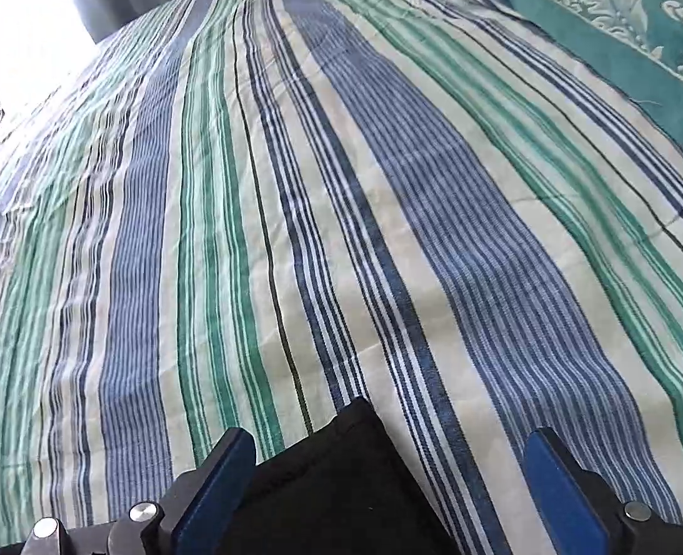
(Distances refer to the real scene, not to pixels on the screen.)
<question>Between the spot at <128, 269> and the spot at <512, 462>, what's the distance? No need to be exact.</question>
<answer>26 cm</answer>
<question>Quick one: depth of the spot at <174, 208>? No need to be exact.</question>
<answer>26 cm</answer>
<question>what depth is the spot at <489, 273> at
No need to be exact.</question>
<answer>16 cm</answer>
<question>For this image, determine the depth of the spot at <269, 102>. No need to be exact.</question>
<answer>29 cm</answer>
<question>distance camera the spot at <119, 274>
No need to be exact.</question>
<answer>24 cm</answer>
<question>farther from camera: the spot at <128, 269> or the spot at <523, 435>?</question>
<answer>the spot at <128, 269></answer>
<question>Report the depth value at the spot at <512, 462>. No need to be exact.</question>
<answer>12 cm</answer>
